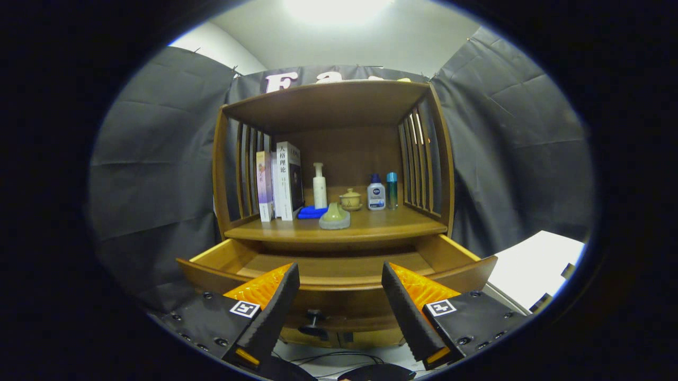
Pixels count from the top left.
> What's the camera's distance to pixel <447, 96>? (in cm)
Around 101.8 cm
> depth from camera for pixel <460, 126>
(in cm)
Around 92.5 cm
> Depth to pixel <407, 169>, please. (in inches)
Around 23.8 in
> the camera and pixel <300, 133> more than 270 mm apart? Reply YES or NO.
YES
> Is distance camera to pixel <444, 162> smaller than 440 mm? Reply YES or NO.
YES
